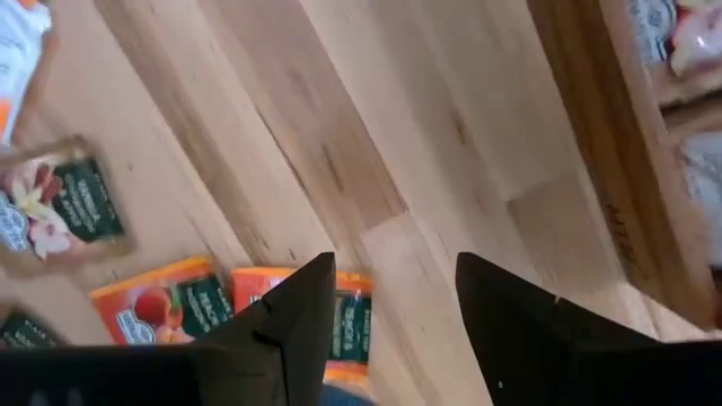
what is distance of point (337, 70) to the camera
Answer in inches. No need to be exact. Number only.
Answer:
7
what is distance of point (380, 367) to the camera
Answer in inches. No need to be exact. Number only.
Answer:
8
what is distance of point (190, 288) to the camera
Answer in inches. No need to be exact. Number only.
Answer:
8
what is distance of point (188, 308) to the camera
Answer in inches. No need to be exact. Number only.
Answer:
8
